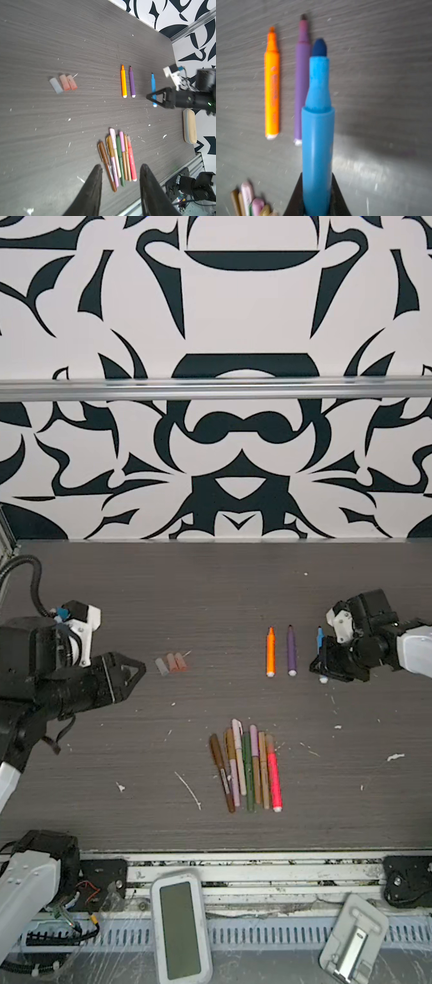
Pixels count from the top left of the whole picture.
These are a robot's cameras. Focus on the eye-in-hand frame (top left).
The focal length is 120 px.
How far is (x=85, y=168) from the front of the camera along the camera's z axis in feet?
1.066

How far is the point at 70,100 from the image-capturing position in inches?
13.16

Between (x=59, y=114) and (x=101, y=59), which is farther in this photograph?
(x=101, y=59)

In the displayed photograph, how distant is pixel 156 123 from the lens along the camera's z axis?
0.521m

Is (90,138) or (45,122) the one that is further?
(90,138)

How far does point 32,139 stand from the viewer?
278 millimetres

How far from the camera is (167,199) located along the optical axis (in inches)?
2.43

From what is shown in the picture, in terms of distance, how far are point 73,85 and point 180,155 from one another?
58.6cm

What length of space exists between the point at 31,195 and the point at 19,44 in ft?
0.998

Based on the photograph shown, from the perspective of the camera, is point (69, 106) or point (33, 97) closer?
point (33, 97)

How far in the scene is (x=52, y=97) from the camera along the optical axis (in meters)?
0.312

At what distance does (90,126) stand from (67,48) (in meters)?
0.220

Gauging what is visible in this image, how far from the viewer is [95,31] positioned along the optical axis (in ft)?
1.388

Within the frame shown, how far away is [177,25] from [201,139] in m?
0.677

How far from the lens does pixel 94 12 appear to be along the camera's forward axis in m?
0.437

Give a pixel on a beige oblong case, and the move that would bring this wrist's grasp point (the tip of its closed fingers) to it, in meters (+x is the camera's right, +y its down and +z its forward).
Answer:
(190, 125), offset (0.438, 0.043, 0.518)

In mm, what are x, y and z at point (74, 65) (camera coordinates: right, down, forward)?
(-94, -115, 358)

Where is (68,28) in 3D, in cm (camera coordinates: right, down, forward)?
(-11.6, -22.5, 36.8)
